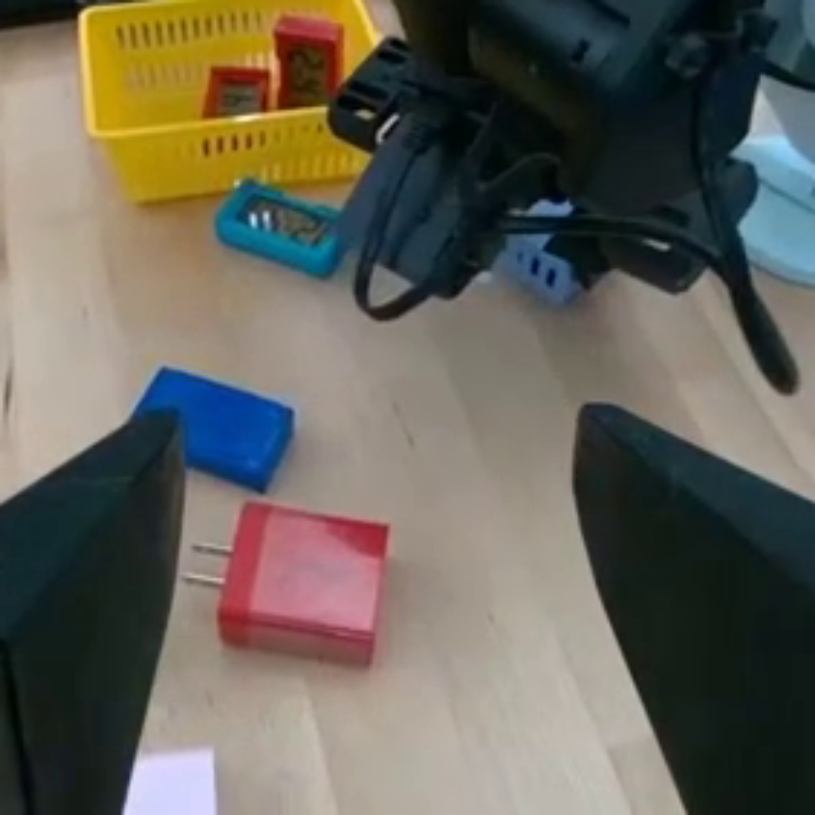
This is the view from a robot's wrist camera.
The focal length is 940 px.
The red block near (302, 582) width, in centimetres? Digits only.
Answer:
5.4
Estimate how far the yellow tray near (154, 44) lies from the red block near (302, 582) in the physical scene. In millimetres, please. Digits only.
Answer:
324
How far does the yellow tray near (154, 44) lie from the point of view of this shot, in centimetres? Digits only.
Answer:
52.8
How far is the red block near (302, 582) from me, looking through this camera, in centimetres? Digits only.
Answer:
32.7
